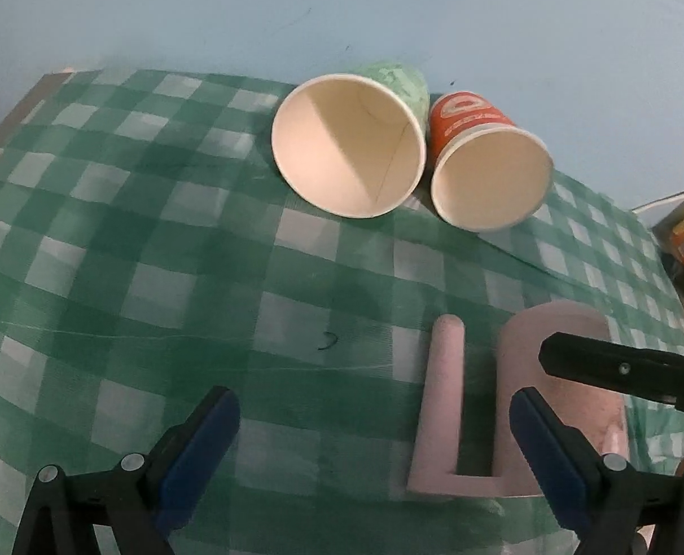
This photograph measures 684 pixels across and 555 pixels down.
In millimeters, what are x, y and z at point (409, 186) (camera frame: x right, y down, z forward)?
(36, -50, 182)

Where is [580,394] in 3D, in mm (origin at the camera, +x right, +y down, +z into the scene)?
(103, 51, 119)

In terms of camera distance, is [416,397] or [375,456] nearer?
[375,456]

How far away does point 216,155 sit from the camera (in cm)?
20.8

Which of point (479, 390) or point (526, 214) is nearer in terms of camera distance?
point (479, 390)

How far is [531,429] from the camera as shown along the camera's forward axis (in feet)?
0.276

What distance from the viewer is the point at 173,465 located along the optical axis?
68mm

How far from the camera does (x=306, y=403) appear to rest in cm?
15.0

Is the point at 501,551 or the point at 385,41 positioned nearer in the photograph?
the point at 501,551

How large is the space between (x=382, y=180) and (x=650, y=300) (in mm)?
385

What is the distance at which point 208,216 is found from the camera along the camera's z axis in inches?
7.25

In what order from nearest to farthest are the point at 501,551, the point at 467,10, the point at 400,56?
the point at 501,551
the point at 467,10
the point at 400,56

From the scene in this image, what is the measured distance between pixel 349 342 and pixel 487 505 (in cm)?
11.9

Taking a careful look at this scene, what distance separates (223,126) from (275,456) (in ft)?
0.699

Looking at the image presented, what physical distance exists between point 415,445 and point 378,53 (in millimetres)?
295

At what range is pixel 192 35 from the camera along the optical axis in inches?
8.87

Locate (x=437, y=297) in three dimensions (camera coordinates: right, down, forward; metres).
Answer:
(0.057, 0.012, 0.204)

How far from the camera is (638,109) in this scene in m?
0.252

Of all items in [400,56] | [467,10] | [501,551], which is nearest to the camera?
[501,551]

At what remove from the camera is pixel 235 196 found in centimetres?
19.6

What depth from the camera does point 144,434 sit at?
0.121 meters

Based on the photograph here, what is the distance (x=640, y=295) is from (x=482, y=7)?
1.192ft

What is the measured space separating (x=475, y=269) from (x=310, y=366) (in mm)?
135
